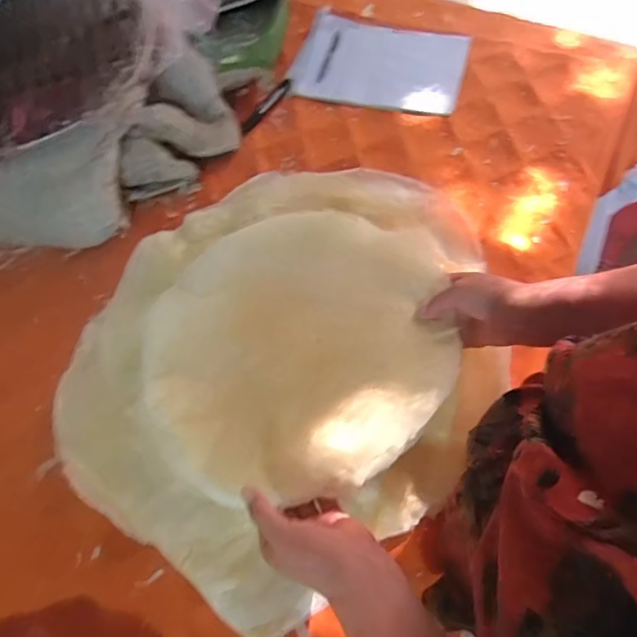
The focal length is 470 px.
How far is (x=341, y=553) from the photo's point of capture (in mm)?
385

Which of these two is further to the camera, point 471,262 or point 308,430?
point 471,262

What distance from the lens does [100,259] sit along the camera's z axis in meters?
0.704

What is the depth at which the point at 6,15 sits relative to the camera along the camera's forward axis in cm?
84.7

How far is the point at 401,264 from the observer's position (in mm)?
574

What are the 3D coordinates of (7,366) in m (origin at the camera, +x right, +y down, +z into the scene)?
(-0.418, 0.066, 0.651)

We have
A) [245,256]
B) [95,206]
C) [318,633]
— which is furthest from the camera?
[95,206]

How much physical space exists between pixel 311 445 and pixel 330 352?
0.109 m

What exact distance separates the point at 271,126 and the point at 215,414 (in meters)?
0.523

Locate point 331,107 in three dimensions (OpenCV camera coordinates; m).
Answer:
(0.024, -0.365, 0.832)

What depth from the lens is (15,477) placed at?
0.575m

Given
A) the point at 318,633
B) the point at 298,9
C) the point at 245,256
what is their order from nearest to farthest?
the point at 318,633 → the point at 245,256 → the point at 298,9

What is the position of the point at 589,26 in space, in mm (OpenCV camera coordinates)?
(1298, -1397, 2267)

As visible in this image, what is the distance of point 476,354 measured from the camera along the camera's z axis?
542 mm

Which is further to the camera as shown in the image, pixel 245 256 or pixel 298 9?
pixel 298 9

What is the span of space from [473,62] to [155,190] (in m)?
0.598

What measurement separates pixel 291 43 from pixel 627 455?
978 mm

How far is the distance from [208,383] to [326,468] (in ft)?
0.594

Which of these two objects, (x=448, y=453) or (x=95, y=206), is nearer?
(x=448, y=453)

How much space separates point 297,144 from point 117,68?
276 mm

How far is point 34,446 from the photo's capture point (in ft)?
1.955

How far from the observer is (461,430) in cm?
53.7

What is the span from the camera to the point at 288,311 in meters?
0.585
